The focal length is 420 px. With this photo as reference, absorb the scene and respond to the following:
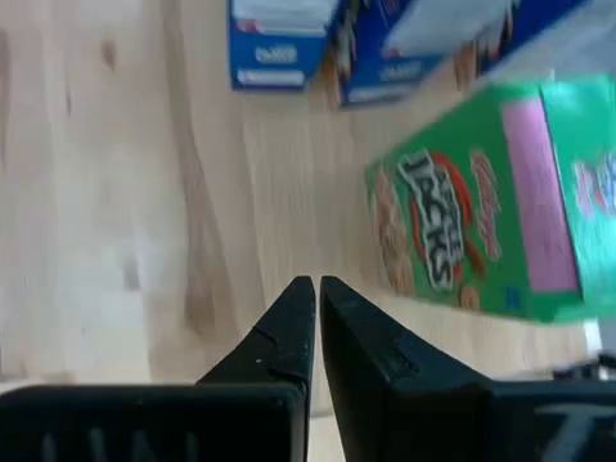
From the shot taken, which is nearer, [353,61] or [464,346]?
[353,61]

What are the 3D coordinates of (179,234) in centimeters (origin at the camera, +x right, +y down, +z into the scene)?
(-8.2, 0.2, 26.2)

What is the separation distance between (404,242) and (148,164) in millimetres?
166

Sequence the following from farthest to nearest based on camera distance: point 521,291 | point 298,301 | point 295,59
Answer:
point 295,59, point 521,291, point 298,301

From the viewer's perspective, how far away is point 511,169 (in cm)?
12.3

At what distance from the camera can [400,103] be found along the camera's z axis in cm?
24.8

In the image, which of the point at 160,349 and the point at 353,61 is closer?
the point at 353,61

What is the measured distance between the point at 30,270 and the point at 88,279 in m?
0.04

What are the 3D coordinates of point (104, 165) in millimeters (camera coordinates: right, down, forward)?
(-128, -41, 257)

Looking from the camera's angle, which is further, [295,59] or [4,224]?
[4,224]

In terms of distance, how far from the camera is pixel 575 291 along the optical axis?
0.394 feet

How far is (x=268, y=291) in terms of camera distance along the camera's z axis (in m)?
0.23

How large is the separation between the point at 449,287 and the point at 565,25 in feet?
0.42

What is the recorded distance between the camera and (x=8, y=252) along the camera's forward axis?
0.24m

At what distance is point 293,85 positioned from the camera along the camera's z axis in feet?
0.74

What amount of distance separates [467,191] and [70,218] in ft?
0.75

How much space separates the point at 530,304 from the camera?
0.13m

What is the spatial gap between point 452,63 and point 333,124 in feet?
0.28

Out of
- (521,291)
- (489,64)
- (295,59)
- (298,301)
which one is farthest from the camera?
(489,64)

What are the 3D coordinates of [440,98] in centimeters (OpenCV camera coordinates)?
(7.9, -7.9, 25.3)

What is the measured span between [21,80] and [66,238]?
0.10 m

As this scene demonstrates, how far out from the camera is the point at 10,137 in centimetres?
24.7

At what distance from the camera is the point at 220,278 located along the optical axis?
26.5 centimetres
